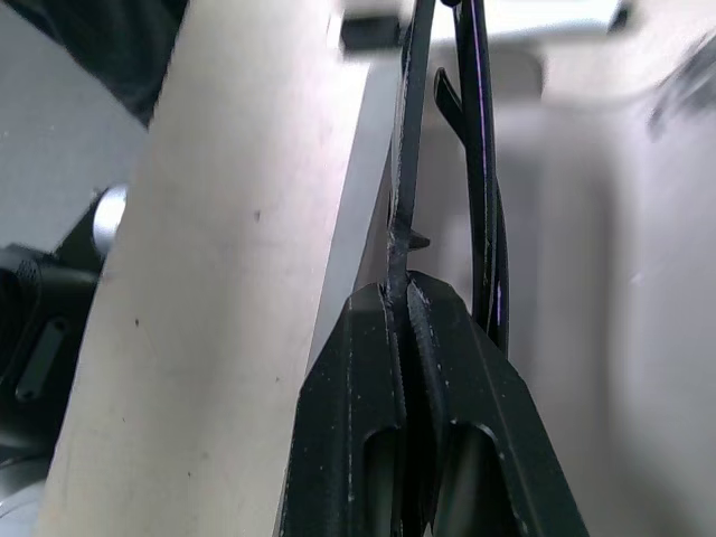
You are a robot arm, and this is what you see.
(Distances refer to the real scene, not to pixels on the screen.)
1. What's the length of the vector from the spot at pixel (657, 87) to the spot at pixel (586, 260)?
About 0.066 meters.
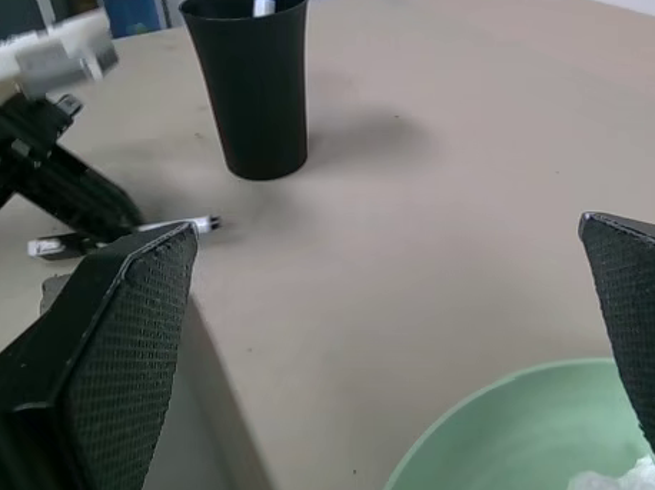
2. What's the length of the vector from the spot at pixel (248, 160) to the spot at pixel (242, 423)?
About 0.199 meters.
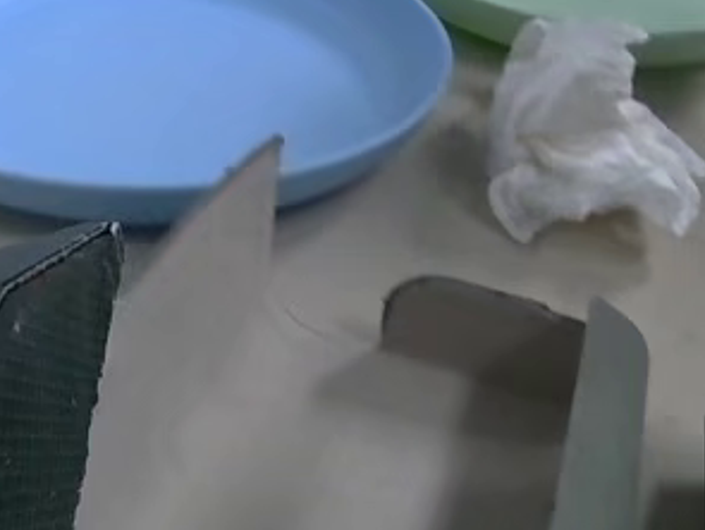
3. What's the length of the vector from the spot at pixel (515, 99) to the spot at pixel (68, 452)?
About 0.209 meters.
